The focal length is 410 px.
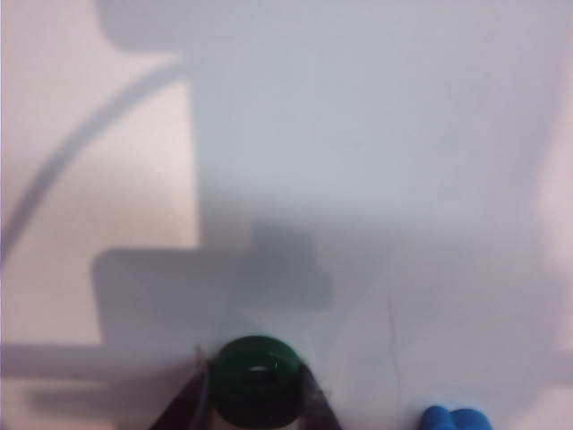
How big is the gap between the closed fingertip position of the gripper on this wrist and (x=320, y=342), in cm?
1.8

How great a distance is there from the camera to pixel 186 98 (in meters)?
0.081

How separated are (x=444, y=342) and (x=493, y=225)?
3.1 cm

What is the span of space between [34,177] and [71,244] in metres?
0.016

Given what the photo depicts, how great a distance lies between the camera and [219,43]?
0.256 ft

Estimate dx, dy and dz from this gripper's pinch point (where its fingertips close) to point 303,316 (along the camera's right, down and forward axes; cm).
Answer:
(1.2, -1.3, 0.2)

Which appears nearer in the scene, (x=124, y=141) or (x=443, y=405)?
(x=124, y=141)

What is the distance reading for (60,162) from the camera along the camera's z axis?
0.086 meters

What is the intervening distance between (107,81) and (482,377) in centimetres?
11.0

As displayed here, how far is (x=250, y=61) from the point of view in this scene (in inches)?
3.11

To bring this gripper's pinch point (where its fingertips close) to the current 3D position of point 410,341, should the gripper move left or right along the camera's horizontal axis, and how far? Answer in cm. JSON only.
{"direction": "right", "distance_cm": 3.8}

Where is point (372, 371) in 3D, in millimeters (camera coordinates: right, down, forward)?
(20, 39, 102)

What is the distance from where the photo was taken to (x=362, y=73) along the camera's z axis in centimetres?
8.0

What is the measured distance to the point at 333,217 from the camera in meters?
0.089

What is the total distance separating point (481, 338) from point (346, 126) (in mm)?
61

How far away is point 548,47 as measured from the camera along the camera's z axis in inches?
3.06

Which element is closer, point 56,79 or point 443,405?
point 56,79

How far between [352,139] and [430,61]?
21 millimetres

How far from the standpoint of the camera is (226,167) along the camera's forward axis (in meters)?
0.086

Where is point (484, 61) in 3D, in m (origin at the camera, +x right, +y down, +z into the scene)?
(0.037, -0.029, 0.079)

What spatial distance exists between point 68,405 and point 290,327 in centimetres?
6.3

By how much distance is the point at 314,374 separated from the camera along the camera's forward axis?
103mm

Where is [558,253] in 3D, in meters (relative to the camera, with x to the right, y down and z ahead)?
(0.060, 0.009, 0.091)
